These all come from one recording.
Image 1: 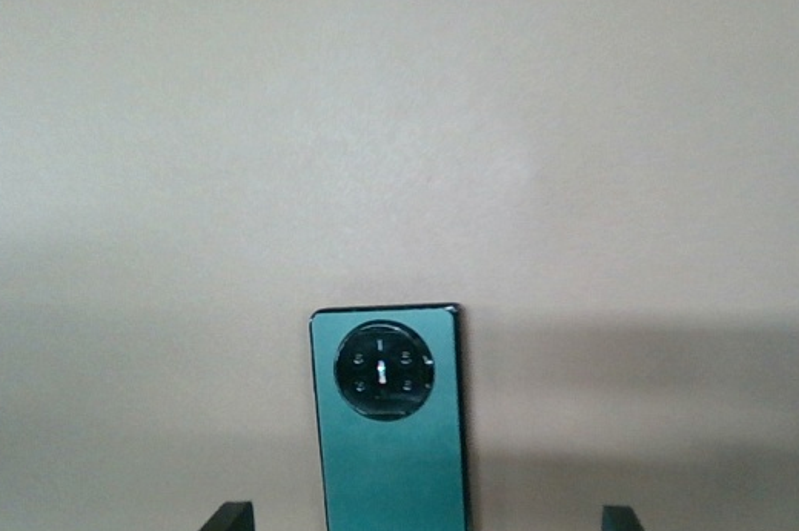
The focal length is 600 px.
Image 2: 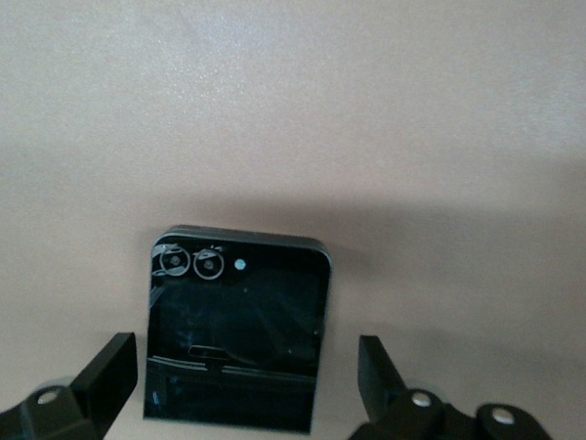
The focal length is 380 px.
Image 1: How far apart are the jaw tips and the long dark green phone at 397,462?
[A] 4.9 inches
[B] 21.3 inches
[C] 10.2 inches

A

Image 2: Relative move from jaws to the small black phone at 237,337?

Left: 0.2 inches, up: 0.4 inches, back: 0.5 inches

